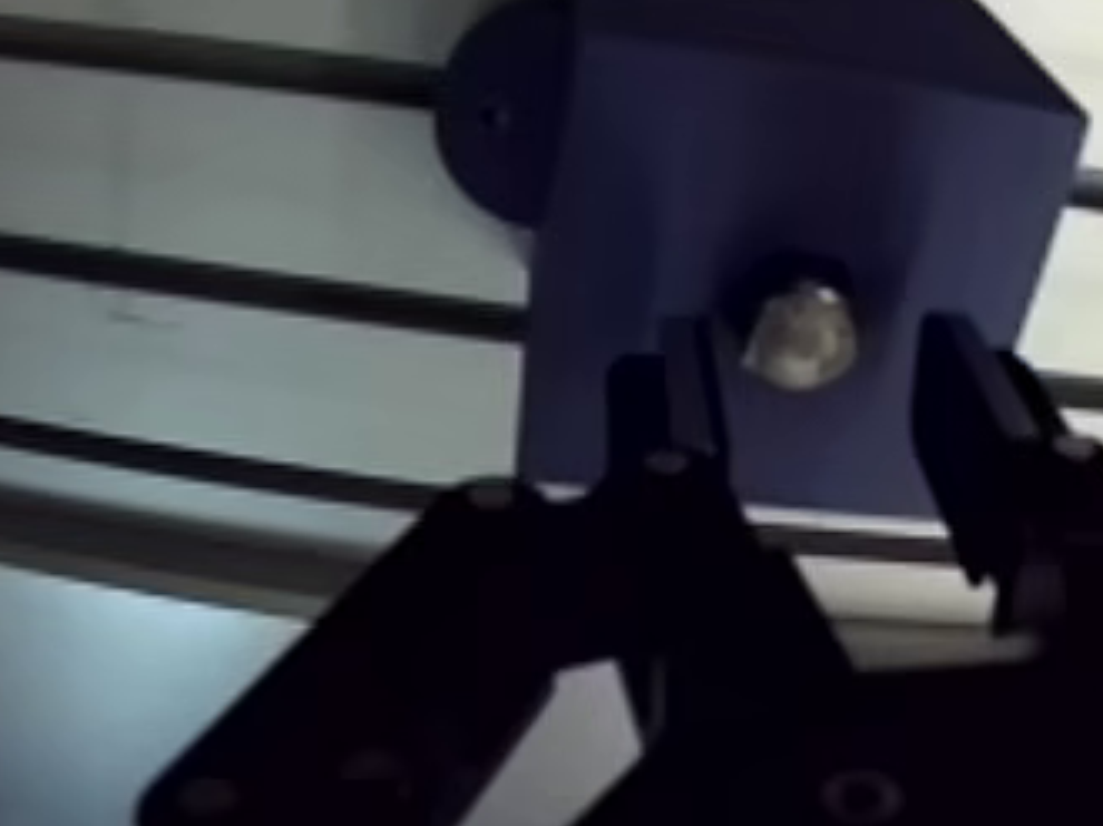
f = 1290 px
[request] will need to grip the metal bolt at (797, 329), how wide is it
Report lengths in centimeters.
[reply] 1.6 centimeters
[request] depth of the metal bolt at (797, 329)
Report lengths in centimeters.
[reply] 18.1 centimeters
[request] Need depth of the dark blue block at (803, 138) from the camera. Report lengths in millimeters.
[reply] 178 millimeters
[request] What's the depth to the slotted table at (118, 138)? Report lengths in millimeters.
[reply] 250 millimeters
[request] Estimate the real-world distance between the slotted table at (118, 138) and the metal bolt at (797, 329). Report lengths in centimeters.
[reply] 14.7 centimeters
